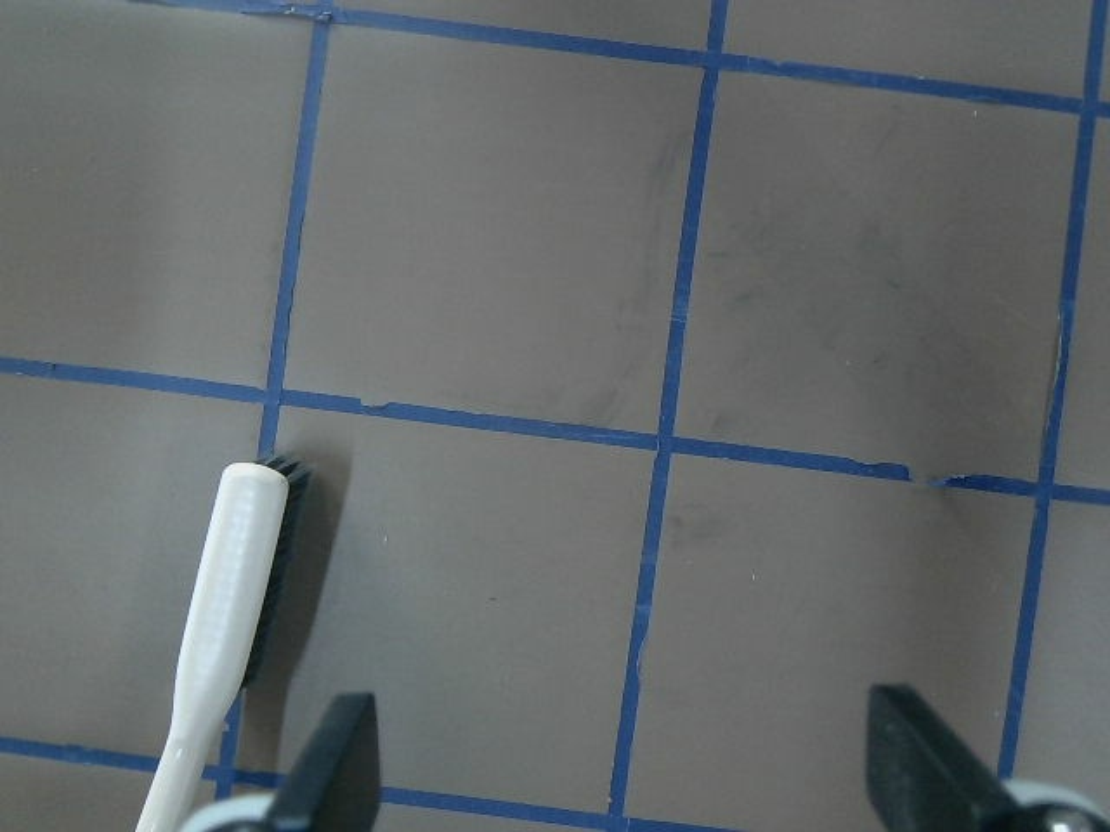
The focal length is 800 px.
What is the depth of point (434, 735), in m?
0.501
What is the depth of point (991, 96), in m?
0.491
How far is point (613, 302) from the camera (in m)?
0.495
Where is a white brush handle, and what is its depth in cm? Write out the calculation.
Position in the image: (233, 576)
Edges: (182, 644), (246, 659)
Apparent size = √((246 - 182)² + (659 - 644)²) = 66 px
Physical size ≈ 3.6 cm
Distance from the camera = focal length × physical size / apparent size = 800 × 3.6 / 66 = 43.6 cm
